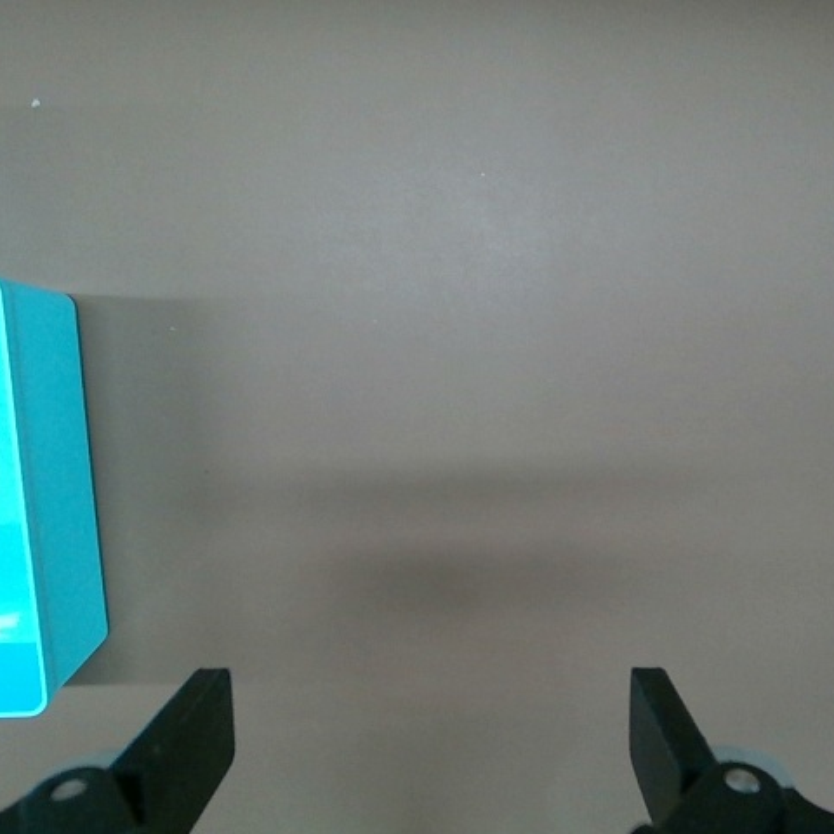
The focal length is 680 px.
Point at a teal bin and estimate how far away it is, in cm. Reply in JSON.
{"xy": [9, 586], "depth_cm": 57.9}
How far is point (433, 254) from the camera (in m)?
0.544
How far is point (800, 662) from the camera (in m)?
0.598
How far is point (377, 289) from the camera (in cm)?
54.8
